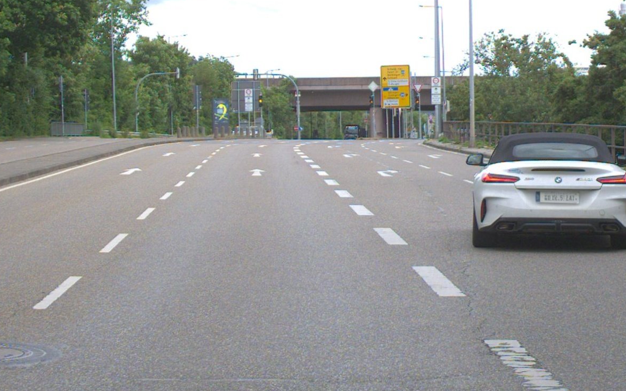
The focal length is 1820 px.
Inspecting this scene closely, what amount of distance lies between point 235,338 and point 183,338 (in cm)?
35

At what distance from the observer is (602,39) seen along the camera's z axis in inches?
2129

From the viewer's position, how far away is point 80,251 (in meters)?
19.7

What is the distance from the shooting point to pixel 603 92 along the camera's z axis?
5461 cm

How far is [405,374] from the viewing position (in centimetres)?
1066

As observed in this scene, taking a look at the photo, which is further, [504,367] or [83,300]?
[83,300]

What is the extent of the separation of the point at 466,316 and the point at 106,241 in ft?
27.3

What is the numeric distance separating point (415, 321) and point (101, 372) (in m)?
3.33

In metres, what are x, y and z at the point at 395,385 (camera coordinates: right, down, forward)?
(0.47, 1.08, 10.46)

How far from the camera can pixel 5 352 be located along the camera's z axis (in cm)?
1152

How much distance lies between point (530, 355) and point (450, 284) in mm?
4816

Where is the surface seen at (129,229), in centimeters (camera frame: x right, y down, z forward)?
(-235, 43, 2351)

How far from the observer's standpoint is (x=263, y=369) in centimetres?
1090

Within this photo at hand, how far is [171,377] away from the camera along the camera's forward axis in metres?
10.5

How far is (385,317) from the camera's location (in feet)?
44.9

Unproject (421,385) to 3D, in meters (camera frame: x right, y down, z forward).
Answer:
(0.62, 1.08, 10.42)

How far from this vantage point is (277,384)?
10352mm

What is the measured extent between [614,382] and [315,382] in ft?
5.60

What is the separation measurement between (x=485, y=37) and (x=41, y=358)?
2482 inches
